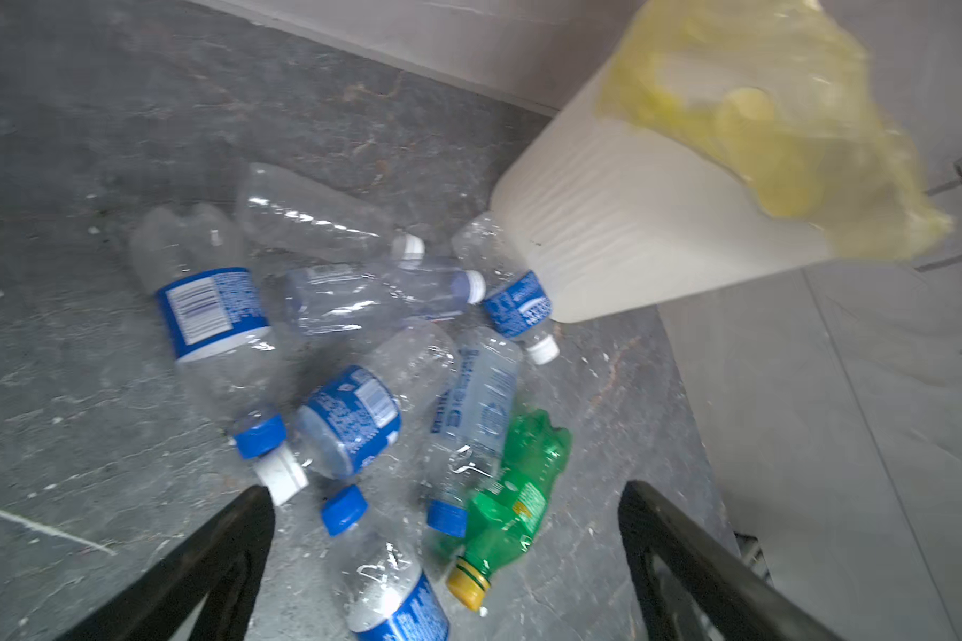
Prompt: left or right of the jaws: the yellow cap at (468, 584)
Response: Hmm, right.

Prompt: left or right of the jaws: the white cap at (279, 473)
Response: Hmm, left.

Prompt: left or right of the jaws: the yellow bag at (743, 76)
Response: Hmm, right.

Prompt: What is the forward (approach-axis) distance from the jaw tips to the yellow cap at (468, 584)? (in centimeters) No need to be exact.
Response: Close to 9 centimeters.

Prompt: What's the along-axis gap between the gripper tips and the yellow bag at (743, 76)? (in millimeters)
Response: Approximately 185 millimeters.

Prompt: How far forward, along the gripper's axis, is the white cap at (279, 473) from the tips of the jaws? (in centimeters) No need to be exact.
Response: It's 10 centimeters.

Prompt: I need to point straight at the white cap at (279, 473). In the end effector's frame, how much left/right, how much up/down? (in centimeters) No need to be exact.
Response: The alignment correction needed for the white cap at (279, 473) in the gripper frame is 10 centimeters left and 10 centimeters down.

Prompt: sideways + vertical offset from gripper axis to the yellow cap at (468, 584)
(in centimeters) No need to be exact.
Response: The alignment correction needed for the yellow cap at (468, 584) in the gripper frame is 2 centimeters right and 21 centimeters down.

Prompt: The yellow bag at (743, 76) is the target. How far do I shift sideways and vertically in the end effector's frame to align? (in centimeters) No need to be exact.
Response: Move the gripper 18 centimeters right and 10 centimeters up.

